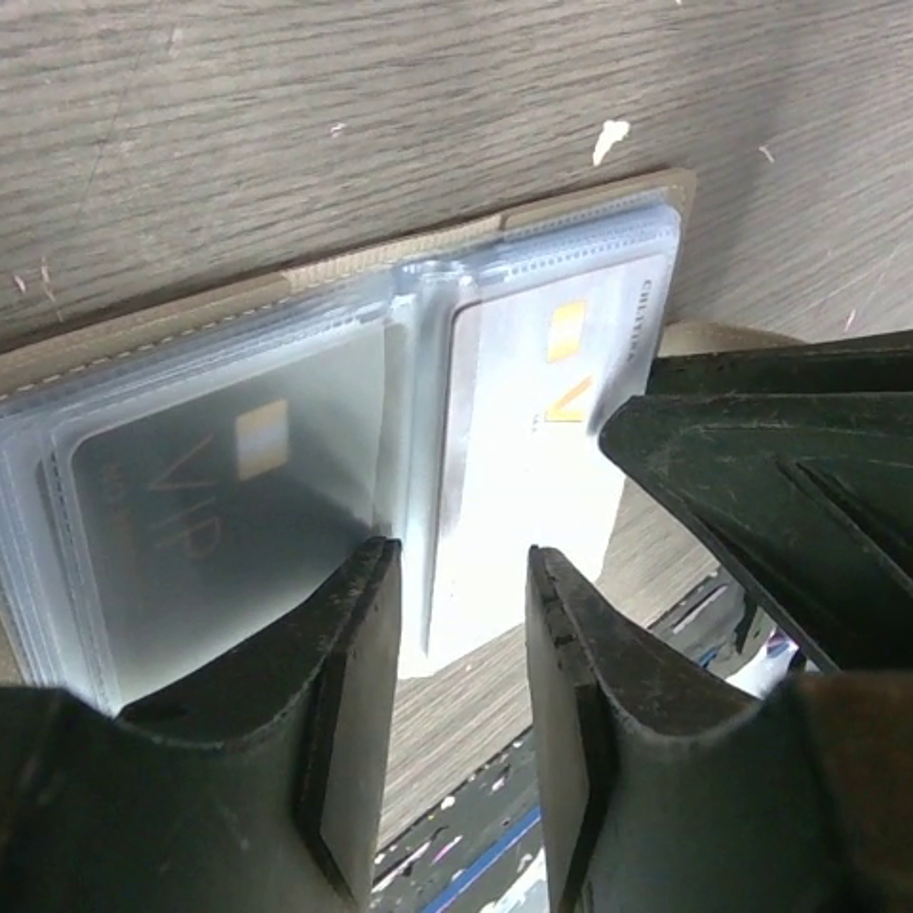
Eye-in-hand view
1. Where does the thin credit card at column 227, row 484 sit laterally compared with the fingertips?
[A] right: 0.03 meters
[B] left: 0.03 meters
B
